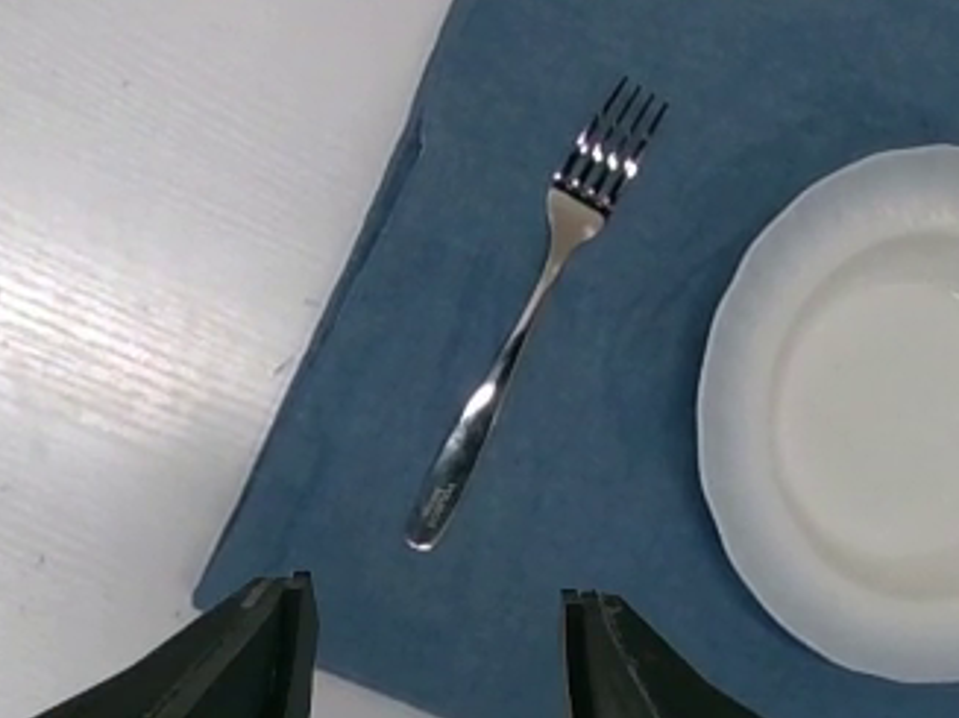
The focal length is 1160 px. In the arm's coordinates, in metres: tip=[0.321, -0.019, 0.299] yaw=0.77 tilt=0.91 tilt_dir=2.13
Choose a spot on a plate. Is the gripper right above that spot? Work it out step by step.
Plate: at (934, 397)
Spot straight below the gripper: (266, 526)
Offset right in the picture: about 0.271 m
Offset up in the picture: about 0.052 m
Picture right, in the arm's axes = (cos(yaw), sin(yaw)) = (cos(0.77), sin(0.77)) = (0.718, 0.696)
Picture up, in the arm's axes = (-sin(yaw), cos(yaw)) = (-0.696, 0.718)
Move = offset right * picture right + offset up * picture up = 0.271 * (0.718, 0.696) + 0.052 * (-0.696, 0.718) = (0.158, 0.226) m
Target = tip + move = (0.321, -0.019) + (0.158, 0.226) = (0.479, 0.207) m
Distance to move = sqrt(0.158^2 + 0.226^2) = 0.276 m
Lined up (within 0.02 m)? 0.276 >= 0.02, so no
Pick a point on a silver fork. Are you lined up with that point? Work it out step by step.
Silver fork: at (588, 186)
Spot straight below the gripper: (266, 526)
Offset right in the picture: about 0.121 m
Offset up in the picture: about 0.131 m
Picture right, in the arm's axes = (cos(yaw), sin(yaw)) = (cos(0.77), sin(0.77)) = (0.718, 0.696)
Picture up, in the arm's axes = (-sin(yaw), cos(yaw)) = (-0.696, 0.718)
Move = offset right * picture right + offset up * picture up = 0.121 * (0.718, 0.696) + 0.131 * (-0.696, 0.718) = (-0.004, 0.178) m
Target = tip + move = (0.321, -0.019) + (-0.004, 0.178) = (0.317, 0.159) m
Distance to move = sqrt((-0.004)^2 + 0.178^2) = 0.178 m
Lined up (within 0.02 m)? 0.178 >= 0.02, so no
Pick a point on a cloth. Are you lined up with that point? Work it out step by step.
Cloth: at (816, 30)
Spot straight below the gripper: (266, 526)
Offset right in the picture: about 0.215 m
Offset up in the picture: about 0.197 m
Picture right, in the arm's axes = (cos(yaw), sin(yaw)) = (cos(0.77), sin(0.77)) = (0.718, 0.696)
Picture up, in the arm's axes = (-sin(yaw), cos(yaw)) = (-0.696, 0.718)
Move = offset right * picture right + offset up * picture up = 0.215 * (0.718, 0.696) + 0.197 * (-0.696, 0.718) = (0.017, 0.291) m
Target = tip + move = (0.321, -0.019) + (0.017, 0.291) = (0.338, 0.272) m
Distance to move = sqrt(0.017^2 + 0.291^2) = 0.291 m
Lined up (within 0.02 m)? 0.291 >= 0.02, so no
